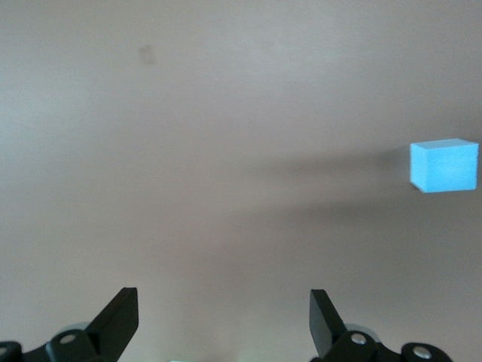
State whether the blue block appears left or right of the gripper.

Right.

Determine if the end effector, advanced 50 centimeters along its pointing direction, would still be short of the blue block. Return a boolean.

False

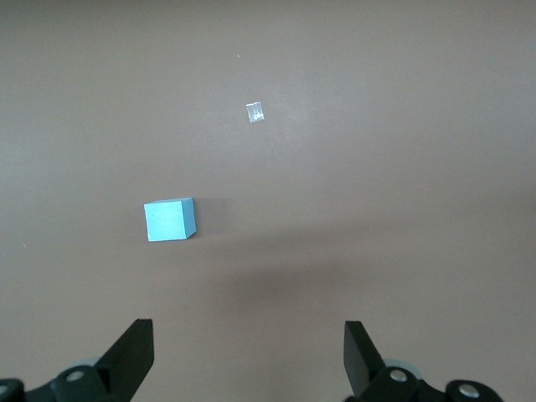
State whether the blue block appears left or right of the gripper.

Left.

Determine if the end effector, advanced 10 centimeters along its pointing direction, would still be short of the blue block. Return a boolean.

True

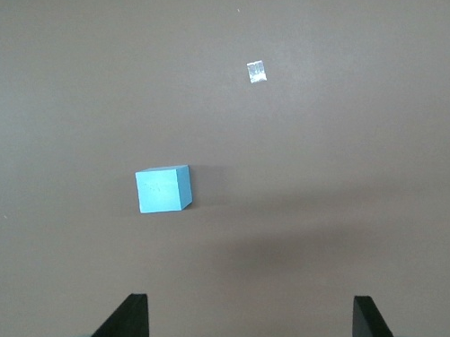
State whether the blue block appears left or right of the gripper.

Left.

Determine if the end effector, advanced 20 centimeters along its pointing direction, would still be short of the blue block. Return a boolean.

True

